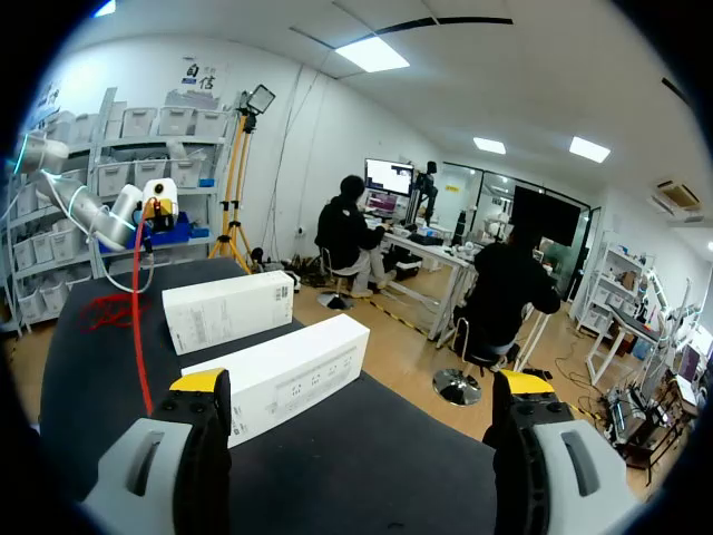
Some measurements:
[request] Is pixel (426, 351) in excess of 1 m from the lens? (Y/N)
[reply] Y
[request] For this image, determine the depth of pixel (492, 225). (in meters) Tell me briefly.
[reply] Relative to the camera, pixel (492, 225) sits at a depth of 2.75 m.
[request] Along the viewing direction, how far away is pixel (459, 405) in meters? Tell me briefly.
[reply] The depth of pixel (459, 405) is 1.23 m.
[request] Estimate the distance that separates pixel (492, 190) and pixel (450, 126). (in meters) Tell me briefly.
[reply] The 3D distance between pixel (492, 190) and pixel (450, 126) comes to 2.15 m.
